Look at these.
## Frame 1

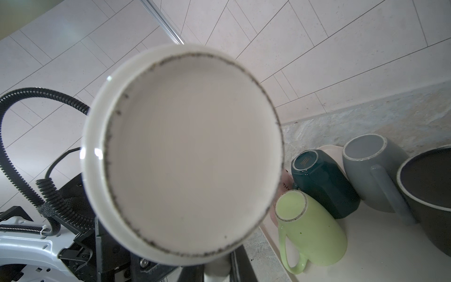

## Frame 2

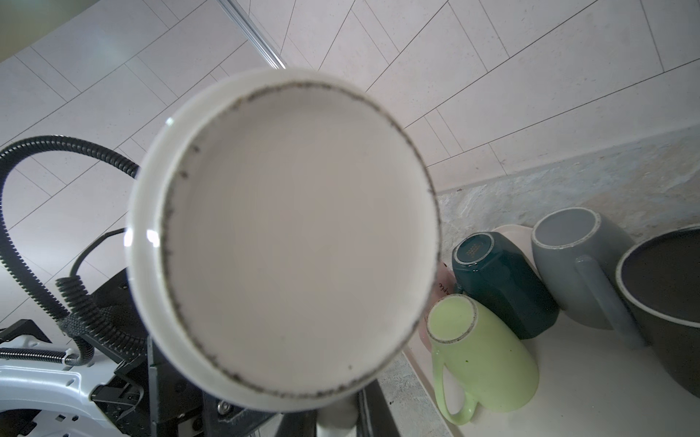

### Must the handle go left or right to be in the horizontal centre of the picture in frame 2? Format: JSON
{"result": "left"}

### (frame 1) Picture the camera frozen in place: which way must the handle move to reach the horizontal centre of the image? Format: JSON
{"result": "left"}

